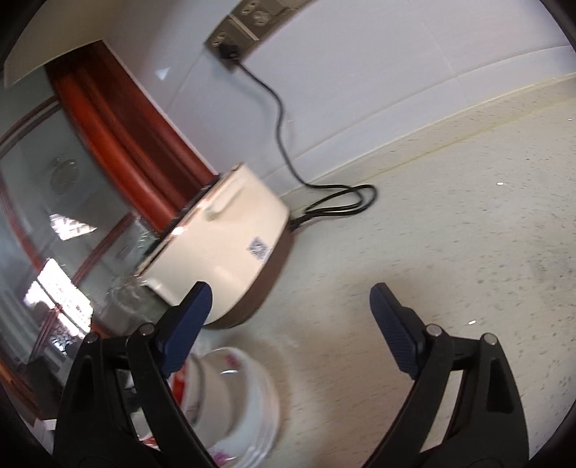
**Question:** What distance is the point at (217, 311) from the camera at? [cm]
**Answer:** approximately 24.9 centimetres

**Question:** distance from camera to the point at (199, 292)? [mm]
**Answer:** approximately 96 millimetres

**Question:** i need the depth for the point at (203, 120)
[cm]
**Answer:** approximately 40.2 centimetres

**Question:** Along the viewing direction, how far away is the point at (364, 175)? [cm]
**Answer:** approximately 34.6 centimetres

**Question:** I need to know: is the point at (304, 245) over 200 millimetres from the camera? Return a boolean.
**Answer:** true

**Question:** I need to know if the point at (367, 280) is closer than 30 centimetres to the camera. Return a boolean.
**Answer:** true

